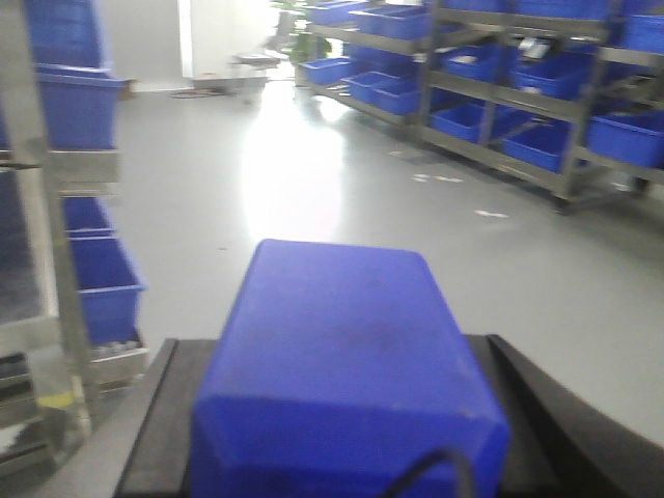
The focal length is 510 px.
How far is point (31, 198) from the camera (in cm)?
97.5
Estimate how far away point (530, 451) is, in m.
0.086
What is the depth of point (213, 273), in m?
2.101
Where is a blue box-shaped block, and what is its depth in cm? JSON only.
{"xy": [342, 374], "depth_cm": 7.7}
